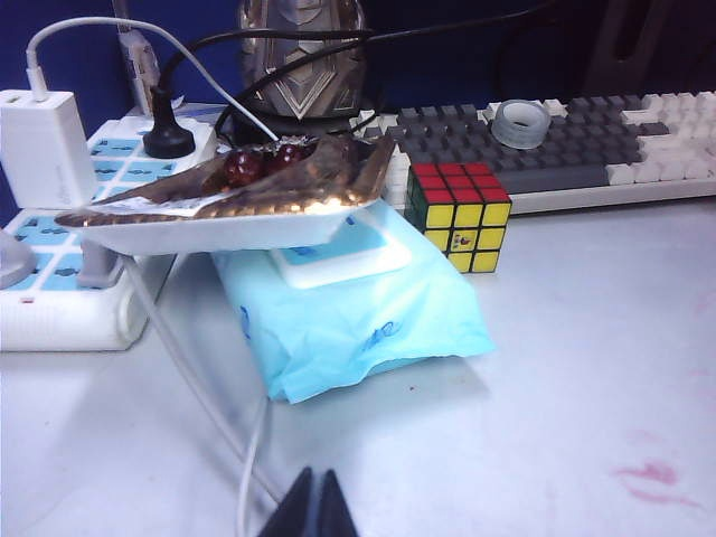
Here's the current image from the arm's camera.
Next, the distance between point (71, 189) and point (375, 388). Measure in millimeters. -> 246
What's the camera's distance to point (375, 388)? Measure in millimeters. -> 267
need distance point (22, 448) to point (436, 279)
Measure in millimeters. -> 213
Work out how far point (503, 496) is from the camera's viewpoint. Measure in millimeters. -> 222
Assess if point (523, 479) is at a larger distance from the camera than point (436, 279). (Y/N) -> N
